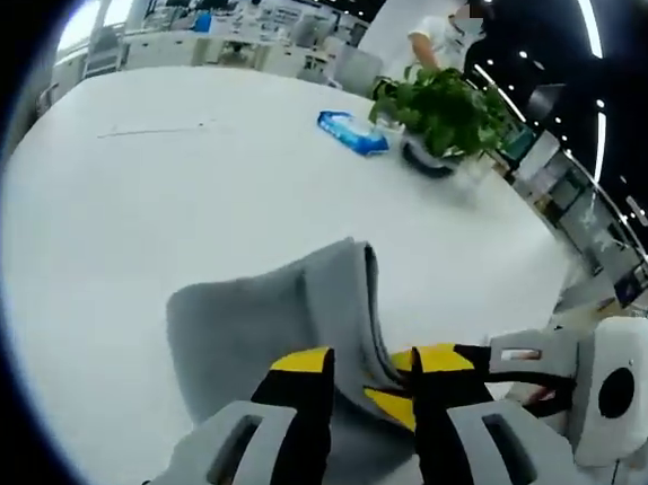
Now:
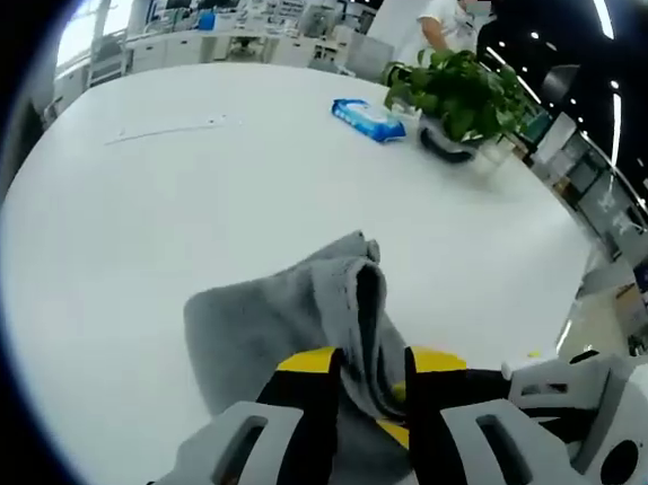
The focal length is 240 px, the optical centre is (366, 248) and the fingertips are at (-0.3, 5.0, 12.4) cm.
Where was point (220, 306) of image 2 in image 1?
[206, 303]
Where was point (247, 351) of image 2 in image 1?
[233, 350]
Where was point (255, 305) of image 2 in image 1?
[242, 304]
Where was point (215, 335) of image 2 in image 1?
[199, 333]
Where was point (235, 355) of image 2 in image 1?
[219, 355]
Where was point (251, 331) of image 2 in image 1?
[237, 330]
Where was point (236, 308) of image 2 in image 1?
[222, 306]
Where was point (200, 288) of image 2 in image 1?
[184, 283]
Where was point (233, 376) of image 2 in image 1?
[217, 376]
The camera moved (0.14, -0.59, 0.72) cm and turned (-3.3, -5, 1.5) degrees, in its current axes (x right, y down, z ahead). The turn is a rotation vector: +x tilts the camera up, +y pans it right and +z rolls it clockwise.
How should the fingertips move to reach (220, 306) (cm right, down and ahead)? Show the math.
Match in image 1: (206, 303)
Lens distortion: too large to triangulate
Depth: about 14.7 cm
Right of the camera: about -10.6 cm
Down from the camera: about 4.2 cm
From the fingertips = (right, down, depth) - fingertips = (-10.6, 4.2, 14.7) - (-0.3, 5.0, 12.4) = (-10.3, -0.8, 2.3) cm
Between the fingers? no
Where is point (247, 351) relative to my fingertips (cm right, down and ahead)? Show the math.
Match in image 1: (233, 350)
Lens distortion: too large to triangulate
Depth: about 14.3 cm
Right of the camera: about -8.4 cm
Down from the camera: about 7.3 cm
From the fingertips = (right, down, depth) - fingertips = (-8.4, 7.3, 14.3) - (-0.3, 5.0, 12.4) = (-8.1, 2.3, 1.9) cm
Between the fingers? no
